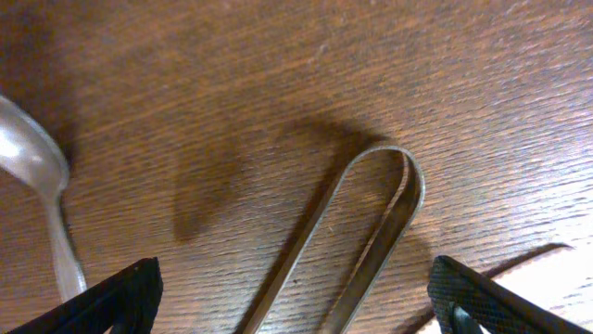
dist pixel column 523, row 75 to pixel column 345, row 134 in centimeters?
5.4
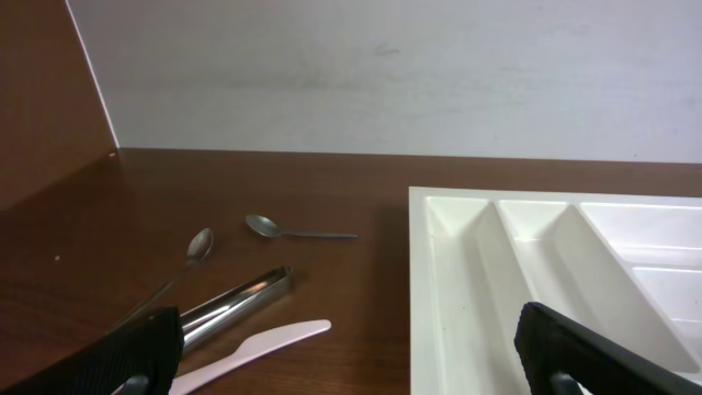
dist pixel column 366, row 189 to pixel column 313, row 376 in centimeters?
29.8
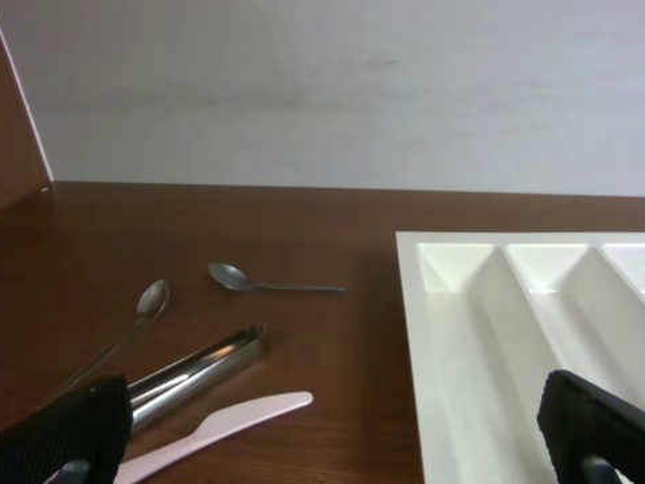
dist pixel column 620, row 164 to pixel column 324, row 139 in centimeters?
38.9
